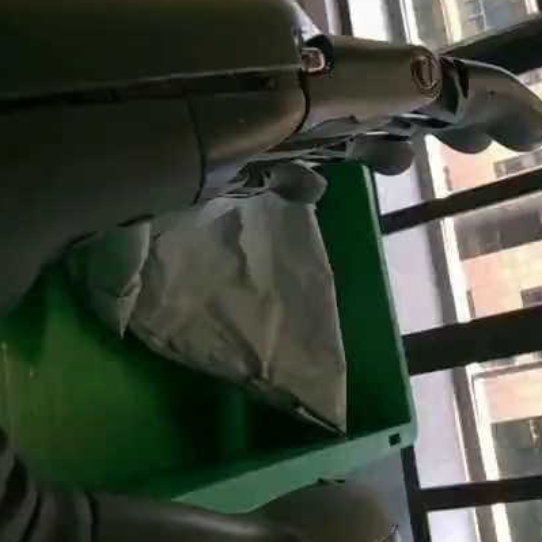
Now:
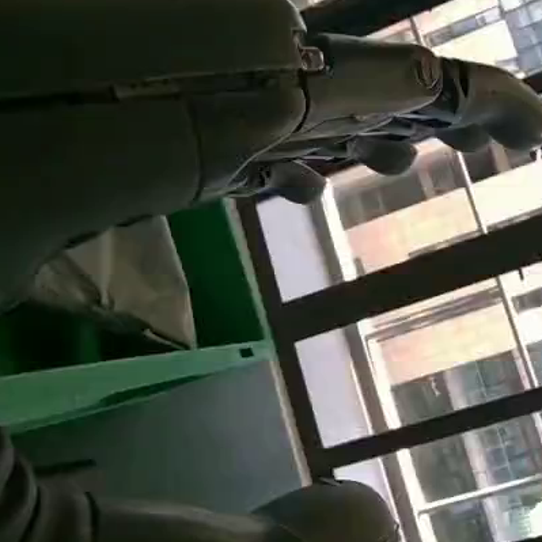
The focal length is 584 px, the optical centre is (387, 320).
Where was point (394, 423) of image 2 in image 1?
[492, 473]
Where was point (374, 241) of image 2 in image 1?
[487, 274]
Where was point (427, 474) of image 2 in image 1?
[517, 523]
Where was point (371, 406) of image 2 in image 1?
[470, 452]
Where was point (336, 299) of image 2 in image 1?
[448, 336]
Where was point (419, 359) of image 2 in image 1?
[521, 400]
